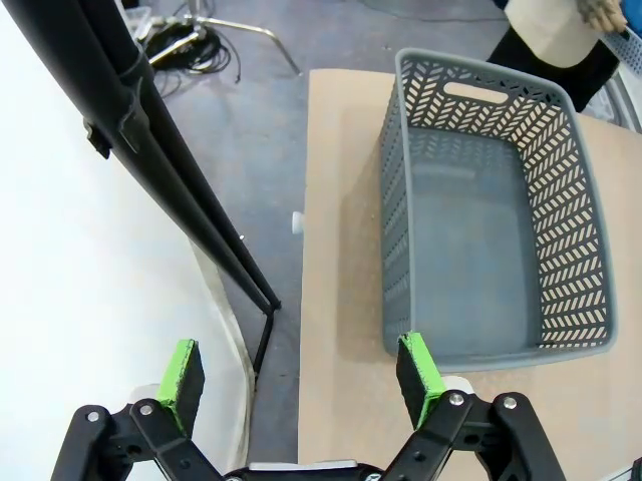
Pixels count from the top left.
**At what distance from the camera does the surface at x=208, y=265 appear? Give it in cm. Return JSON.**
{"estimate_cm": 122.4}

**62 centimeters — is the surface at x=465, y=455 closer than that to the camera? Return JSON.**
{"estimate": true}

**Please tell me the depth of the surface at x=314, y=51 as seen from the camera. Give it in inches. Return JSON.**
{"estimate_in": 63.1}

